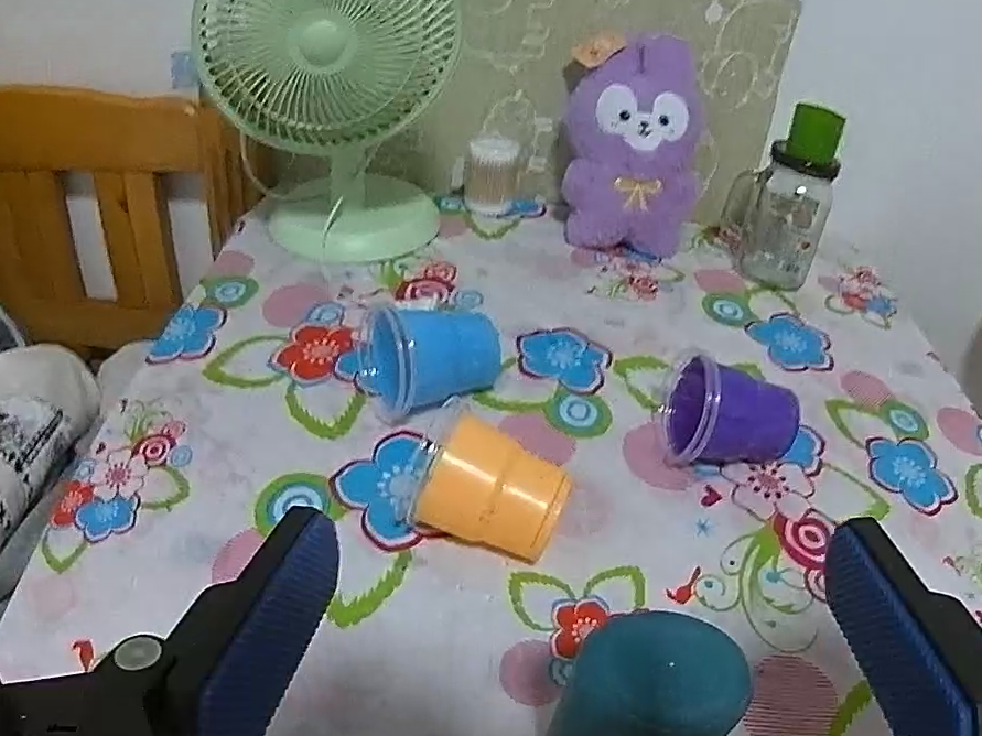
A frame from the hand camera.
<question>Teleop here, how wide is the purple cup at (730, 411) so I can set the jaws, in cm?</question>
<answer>6.4 centimetres</answer>
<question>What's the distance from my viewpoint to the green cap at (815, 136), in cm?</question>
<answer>59.9 centimetres</answer>
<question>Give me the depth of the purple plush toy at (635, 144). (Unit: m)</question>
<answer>0.638 metres</answer>
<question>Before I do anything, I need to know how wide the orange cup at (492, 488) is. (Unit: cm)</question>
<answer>7.1 centimetres</answer>
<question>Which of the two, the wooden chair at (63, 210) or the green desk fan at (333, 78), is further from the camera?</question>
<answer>The wooden chair</answer>
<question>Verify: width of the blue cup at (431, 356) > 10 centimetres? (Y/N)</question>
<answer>N</answer>
